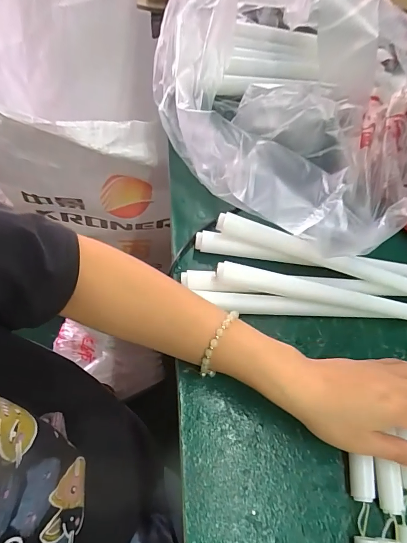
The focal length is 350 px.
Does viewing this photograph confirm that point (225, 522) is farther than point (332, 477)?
No

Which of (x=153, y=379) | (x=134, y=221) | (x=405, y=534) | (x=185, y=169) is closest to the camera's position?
(x=405, y=534)

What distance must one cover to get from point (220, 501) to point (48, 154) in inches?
18.47

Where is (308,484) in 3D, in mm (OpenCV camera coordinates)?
(85, 172, 256)

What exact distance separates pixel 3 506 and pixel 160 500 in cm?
27.0

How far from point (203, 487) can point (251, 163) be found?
276 mm

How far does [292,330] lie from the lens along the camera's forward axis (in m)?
0.324

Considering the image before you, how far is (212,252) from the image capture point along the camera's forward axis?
0.359 m

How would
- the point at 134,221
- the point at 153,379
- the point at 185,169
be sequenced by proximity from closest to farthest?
the point at 185,169 < the point at 134,221 < the point at 153,379

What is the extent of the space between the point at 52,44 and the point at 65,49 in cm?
2.3

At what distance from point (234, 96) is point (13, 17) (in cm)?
32.5

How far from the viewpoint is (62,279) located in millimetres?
250

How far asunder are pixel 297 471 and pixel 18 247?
10.38 inches

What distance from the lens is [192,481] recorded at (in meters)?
0.250

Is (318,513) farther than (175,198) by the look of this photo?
No

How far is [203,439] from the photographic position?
0.268m

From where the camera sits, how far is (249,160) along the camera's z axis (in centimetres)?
33.8

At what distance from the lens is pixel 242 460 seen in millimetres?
261

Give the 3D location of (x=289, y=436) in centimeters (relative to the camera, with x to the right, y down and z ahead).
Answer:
(7.2, 13.9, 27.4)

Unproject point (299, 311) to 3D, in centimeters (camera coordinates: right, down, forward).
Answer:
(8.9, 4.1, 32.8)

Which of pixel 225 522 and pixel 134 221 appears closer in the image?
pixel 225 522

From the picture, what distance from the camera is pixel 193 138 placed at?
40.5 centimetres

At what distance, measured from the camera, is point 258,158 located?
1.098ft
